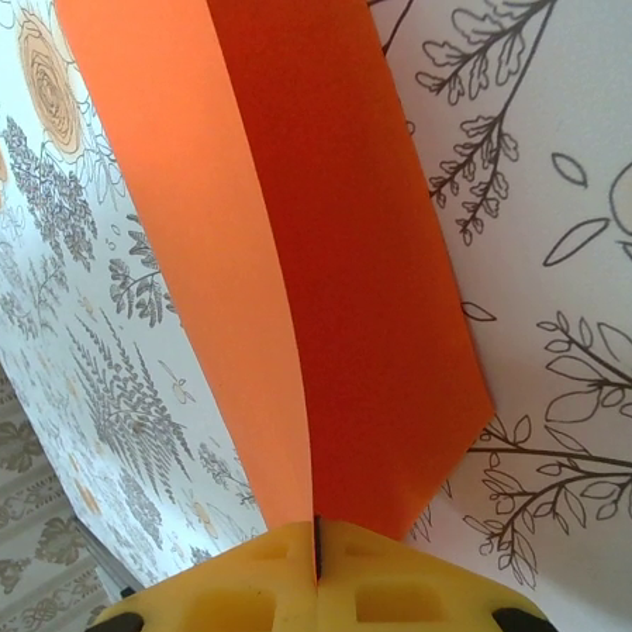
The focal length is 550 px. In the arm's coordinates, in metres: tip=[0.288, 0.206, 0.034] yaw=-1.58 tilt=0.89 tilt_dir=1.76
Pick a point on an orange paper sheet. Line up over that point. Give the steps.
Orange paper sheet: at (254, 120)
Where the gripper would land: (412, 474)
Gap right in the picture: about -0.019 m
Gap up in the picture: about 0.065 m
Picture right, in the arm's axes = (cos(yaw), sin(yaw)) = (cos(-1.58), sin(-1.58)) = (-0.009, -1.000)
Picture up, in the arm's axes = (-sin(yaw), cos(yaw)) = (1.000, -0.009)
Move = gap right * picture right + gap up * picture up = -0.019 * (-0.009, -1.000) + 0.065 * (1.000, -0.009) = (0.065, 0.018) m
Target = tip + move = (0.288, 0.206) + (0.065, 0.018) = (0.353, 0.224) m
Length of the move = sqrt(0.065^2 + 0.018^2) = 0.067 m
Lined up before the move (within 0.02 m)? 0.067 >= 0.02, so no
